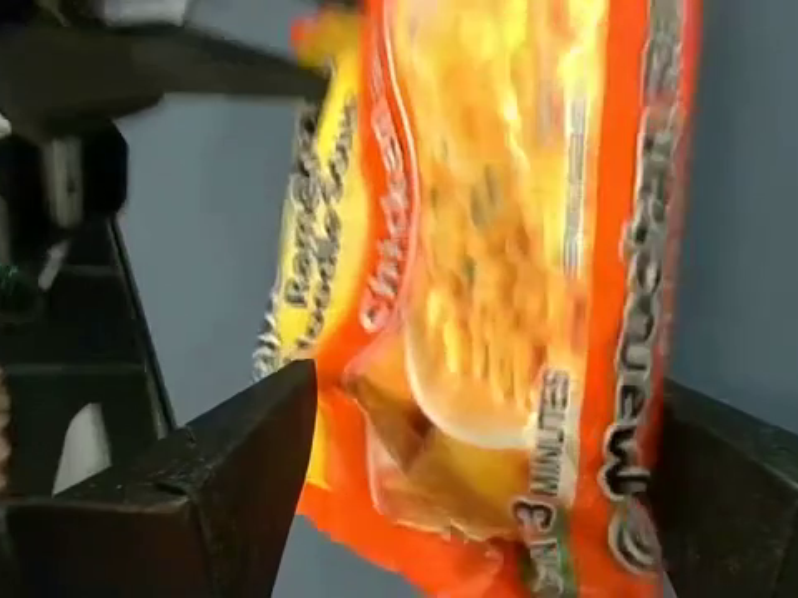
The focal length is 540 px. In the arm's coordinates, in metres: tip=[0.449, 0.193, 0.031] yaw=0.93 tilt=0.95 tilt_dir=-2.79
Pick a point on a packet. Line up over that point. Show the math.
Packet: at (507, 299)
Going straight down, the gripper lands at: (471, 387)
Error right in the picture ≈ 0.021 m
Error up in the picture ≈ 0.016 m
Picture right, in the arm's axes = (cos(yaw), sin(yaw)) = (cos(0.93), sin(0.93)) = (0.598, 0.802)
Picture up, in the arm's axes = (-sin(yaw), cos(yaw)) = (-0.802, 0.598)
Move = error right × picture right + error up × picture up = 0.021 × (0.598, 0.802) + 0.016 × (-0.802, 0.598) = (0.000, 0.026) m
Goal = tip + move = (0.449, 0.193) + (0.000, 0.026) = (0.449, 0.219) m
Length of the move = √(0.000² + 0.026²) = 0.026 m
Lined up before the move (within 0.02 m)? 0.026 ≥ 0.02, so no
